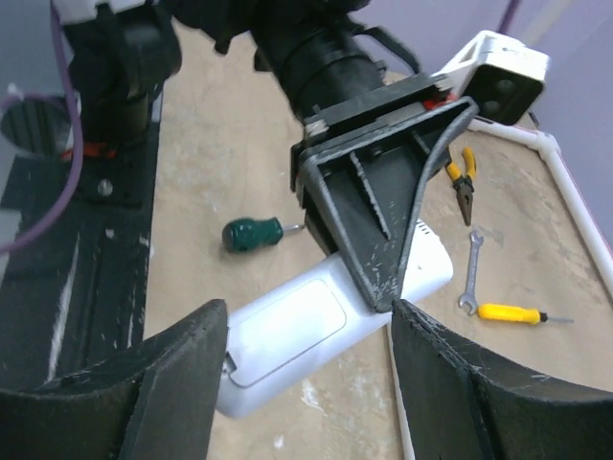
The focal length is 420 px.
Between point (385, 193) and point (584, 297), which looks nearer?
point (385, 193)

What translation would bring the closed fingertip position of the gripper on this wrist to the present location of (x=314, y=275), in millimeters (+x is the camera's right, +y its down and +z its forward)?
(3, -5, 61)

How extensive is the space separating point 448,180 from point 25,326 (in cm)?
53.8

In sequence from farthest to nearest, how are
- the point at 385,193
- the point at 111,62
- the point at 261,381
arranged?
the point at 111,62 > the point at 385,193 > the point at 261,381

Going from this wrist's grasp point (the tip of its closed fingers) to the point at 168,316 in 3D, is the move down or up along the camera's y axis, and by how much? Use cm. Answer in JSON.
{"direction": "down", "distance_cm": 4.7}

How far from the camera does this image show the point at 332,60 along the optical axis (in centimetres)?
23.9

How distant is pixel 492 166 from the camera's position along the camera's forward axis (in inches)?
26.75

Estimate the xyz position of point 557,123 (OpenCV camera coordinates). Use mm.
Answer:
(494, -210, 803)

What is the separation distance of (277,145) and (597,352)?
484 mm

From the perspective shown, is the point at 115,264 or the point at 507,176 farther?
the point at 507,176

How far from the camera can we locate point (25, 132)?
417 mm

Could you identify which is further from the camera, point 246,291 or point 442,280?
point 246,291

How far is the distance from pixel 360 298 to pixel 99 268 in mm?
264

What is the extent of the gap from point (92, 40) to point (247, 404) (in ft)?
1.028

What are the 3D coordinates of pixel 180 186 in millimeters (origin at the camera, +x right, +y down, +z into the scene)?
(-134, -46, 445)

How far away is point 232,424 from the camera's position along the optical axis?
329 mm

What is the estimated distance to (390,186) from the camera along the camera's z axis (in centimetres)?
21.6

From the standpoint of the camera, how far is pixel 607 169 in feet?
2.309

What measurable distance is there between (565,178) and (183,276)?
2.139 ft

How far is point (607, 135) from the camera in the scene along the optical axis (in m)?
0.710

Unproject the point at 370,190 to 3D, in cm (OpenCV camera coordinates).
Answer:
(3.2, -2.0, 20.7)

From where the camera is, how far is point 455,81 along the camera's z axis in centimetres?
23.9

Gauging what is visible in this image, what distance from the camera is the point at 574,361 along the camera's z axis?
19.32 inches

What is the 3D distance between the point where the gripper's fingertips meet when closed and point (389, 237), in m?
0.075

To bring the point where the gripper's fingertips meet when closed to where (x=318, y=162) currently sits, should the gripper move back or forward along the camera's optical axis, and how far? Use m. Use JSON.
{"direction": "forward", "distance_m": 0.055}

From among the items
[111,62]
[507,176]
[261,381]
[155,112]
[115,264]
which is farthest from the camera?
[507,176]

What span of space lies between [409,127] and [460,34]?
63.6 cm
